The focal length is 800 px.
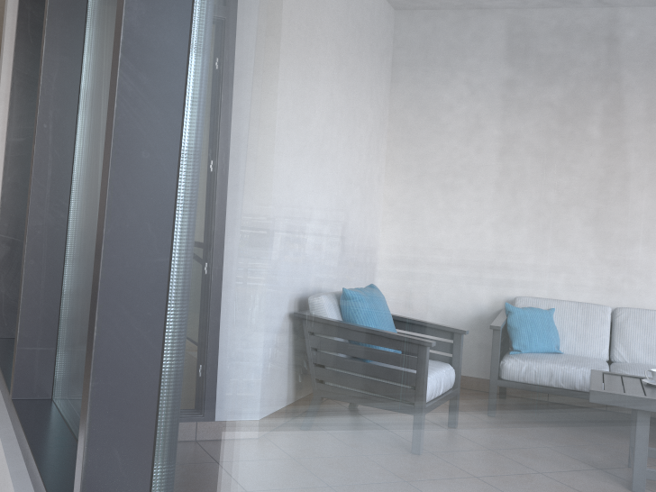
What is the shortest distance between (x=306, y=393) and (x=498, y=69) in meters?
0.43

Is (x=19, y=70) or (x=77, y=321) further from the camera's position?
(x=19, y=70)

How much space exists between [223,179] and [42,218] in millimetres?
1480

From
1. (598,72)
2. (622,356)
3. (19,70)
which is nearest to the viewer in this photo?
(622,356)

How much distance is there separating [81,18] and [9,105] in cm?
125

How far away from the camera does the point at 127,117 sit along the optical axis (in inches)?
53.3

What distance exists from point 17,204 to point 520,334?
133 inches

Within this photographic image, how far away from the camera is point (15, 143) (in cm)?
356

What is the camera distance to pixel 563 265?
547 millimetres

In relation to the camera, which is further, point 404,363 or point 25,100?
point 25,100

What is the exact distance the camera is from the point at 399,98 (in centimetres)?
75

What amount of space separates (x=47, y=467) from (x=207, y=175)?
3.19ft

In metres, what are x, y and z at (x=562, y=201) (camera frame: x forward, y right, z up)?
(0.55, 0.16, 0.03)

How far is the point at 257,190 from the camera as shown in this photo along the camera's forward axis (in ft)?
3.49

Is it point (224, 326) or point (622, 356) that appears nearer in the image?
point (622, 356)

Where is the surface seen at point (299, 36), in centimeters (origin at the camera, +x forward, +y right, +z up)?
(97, -3, 26)

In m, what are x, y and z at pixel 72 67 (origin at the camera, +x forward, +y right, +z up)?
(2.48, -0.81, 0.57)

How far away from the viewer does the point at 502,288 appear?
60cm

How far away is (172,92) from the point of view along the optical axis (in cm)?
139

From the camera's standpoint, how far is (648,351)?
48 centimetres

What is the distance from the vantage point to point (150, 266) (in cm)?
139

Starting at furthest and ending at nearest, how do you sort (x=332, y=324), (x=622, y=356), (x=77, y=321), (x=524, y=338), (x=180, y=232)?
(x=77, y=321) → (x=180, y=232) → (x=332, y=324) → (x=524, y=338) → (x=622, y=356)

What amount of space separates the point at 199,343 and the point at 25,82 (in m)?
2.77
